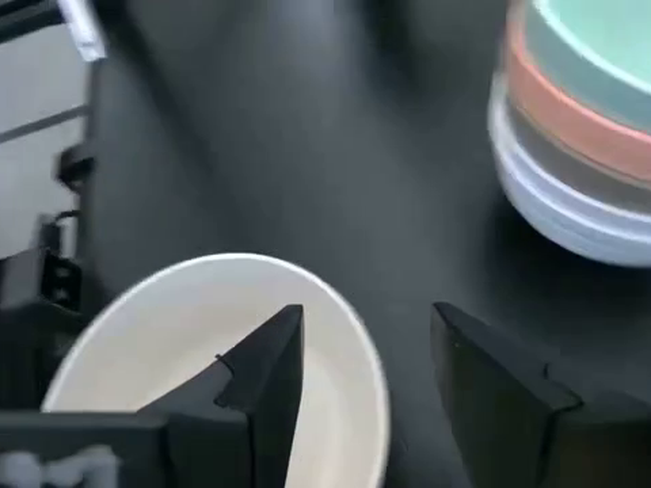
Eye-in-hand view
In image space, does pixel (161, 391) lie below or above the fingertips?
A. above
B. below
B. below
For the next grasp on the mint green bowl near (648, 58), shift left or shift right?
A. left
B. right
B. right
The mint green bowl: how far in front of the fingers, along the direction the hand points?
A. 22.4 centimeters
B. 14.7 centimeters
B. 14.7 centimeters
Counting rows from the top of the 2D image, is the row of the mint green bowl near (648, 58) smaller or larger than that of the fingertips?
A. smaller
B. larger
A. smaller
